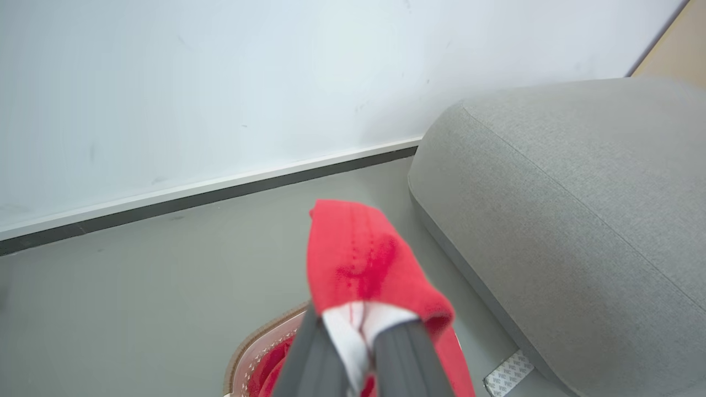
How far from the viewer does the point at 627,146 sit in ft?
1.333

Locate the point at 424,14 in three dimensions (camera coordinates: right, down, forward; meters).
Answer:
(0.159, -0.436, 0.583)

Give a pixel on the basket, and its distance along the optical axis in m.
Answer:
(258, 344), 0.370 m

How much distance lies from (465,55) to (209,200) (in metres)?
0.776

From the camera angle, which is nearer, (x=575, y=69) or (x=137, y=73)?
(x=137, y=73)

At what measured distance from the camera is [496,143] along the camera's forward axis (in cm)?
44.8

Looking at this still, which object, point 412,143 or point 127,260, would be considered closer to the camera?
point 127,260

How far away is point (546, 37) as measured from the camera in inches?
31.74

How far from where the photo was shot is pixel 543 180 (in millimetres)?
396

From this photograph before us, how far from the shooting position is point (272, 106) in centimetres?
57.9

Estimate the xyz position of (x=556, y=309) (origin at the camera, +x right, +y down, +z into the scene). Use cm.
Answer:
(30.4, 14.8, 39.4)

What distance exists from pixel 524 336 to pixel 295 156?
0.632m

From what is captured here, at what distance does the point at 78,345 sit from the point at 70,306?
8.5 centimetres

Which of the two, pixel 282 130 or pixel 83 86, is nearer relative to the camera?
pixel 83 86

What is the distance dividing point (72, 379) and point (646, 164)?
96.3 centimetres

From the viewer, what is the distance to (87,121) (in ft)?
1.446

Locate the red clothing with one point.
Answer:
(358, 264)

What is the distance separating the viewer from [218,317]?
50.7 cm

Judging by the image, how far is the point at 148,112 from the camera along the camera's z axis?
1.565ft
